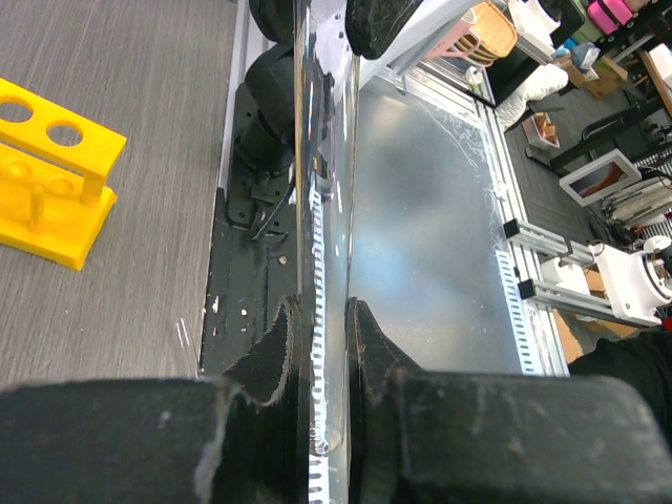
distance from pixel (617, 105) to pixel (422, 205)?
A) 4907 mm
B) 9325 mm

A

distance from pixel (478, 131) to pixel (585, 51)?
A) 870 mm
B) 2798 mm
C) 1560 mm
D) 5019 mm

B

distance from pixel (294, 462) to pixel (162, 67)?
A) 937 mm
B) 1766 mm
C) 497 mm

C

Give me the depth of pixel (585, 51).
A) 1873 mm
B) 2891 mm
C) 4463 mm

B

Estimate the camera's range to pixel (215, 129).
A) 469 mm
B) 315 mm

A

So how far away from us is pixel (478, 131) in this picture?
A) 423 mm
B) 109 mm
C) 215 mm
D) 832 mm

D

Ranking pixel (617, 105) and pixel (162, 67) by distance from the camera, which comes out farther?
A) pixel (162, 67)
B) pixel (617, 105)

B

